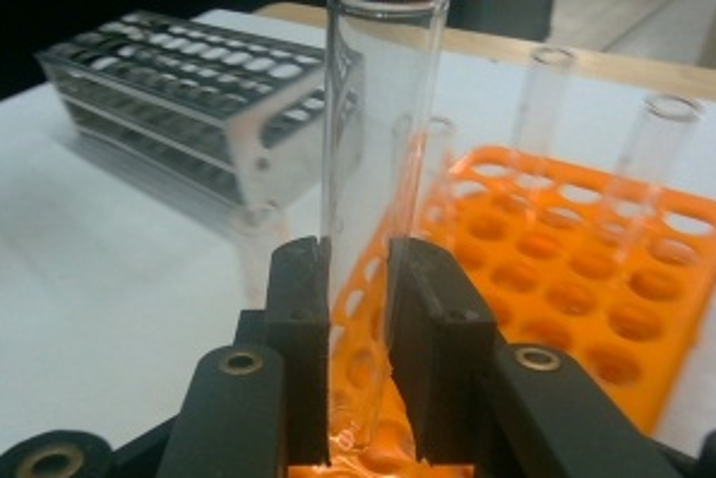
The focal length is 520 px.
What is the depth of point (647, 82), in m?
0.442
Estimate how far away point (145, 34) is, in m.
0.406
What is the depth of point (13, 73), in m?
0.675
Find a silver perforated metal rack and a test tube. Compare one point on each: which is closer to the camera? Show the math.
Silver perforated metal rack: at (198, 92), depth ≈ 31.5 cm
Test tube: at (551, 66), depth ≈ 19.1 cm
Compare the depths: 19.1 < 31.5
Answer: test tube
